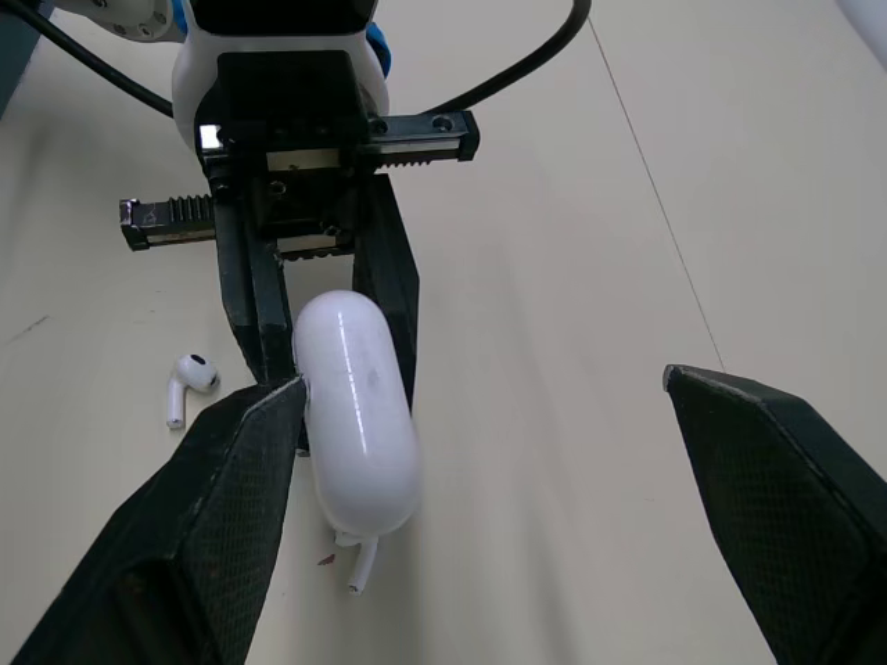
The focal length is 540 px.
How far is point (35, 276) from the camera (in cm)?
22.3
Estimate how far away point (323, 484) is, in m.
0.102
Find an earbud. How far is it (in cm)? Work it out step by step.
Location: (196, 373)
Endpoints: (167, 408), (206, 361)
Size in the image = √((206 − 167)² + (408 − 361)²) = 61 px
True size ≈ 2.3 cm
Depth = focal length × true size / size in the image = 540 × 2.3 / 61 = 20.4 cm
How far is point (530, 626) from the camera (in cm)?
21.5
